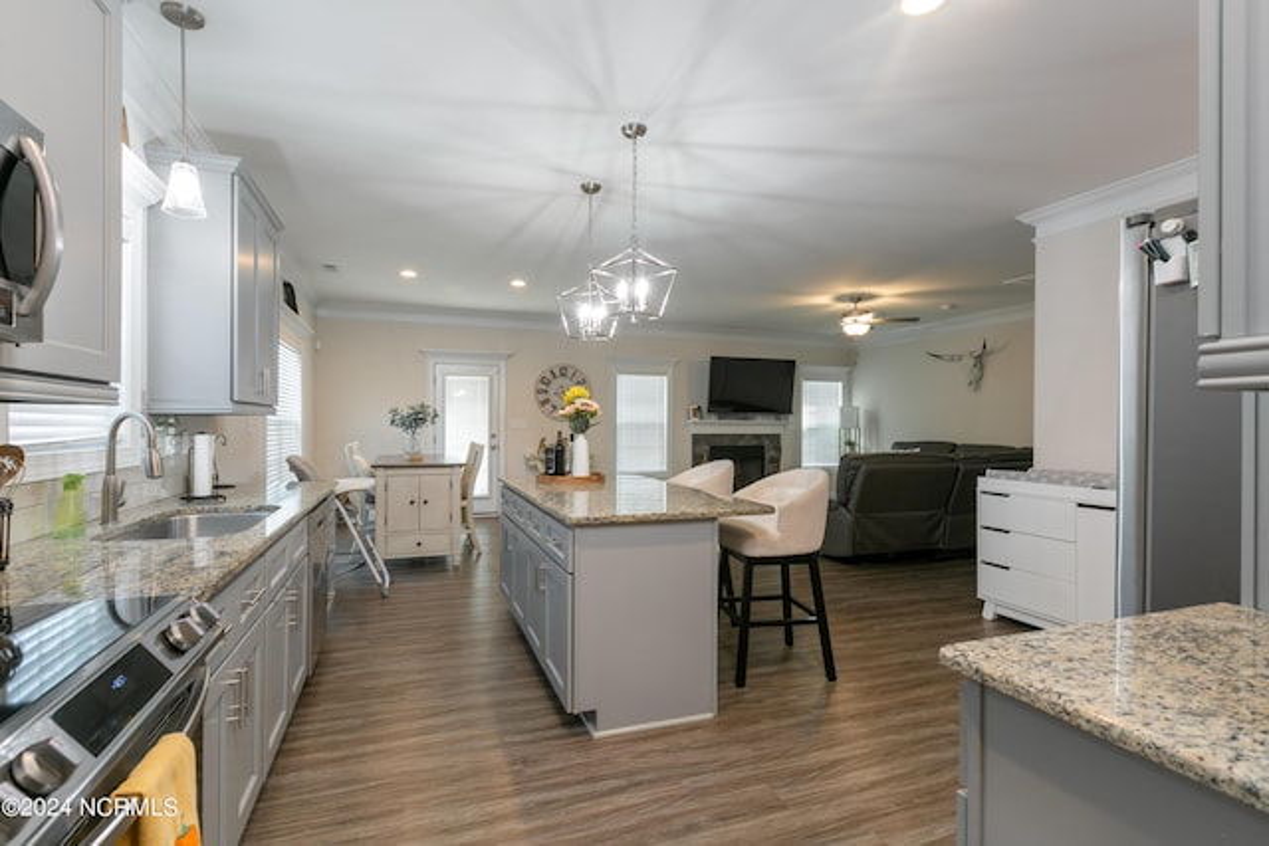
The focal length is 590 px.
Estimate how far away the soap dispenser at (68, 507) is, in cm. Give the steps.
Edges: (71, 473), (71, 534)
Actual size ≈ 19.9 cm
Size in pixels = 534 − 473 = 61 px
Distance from the camera = focal length × actual size / size in pixels = 590 × 19.9 / 61 = 192.5 cm
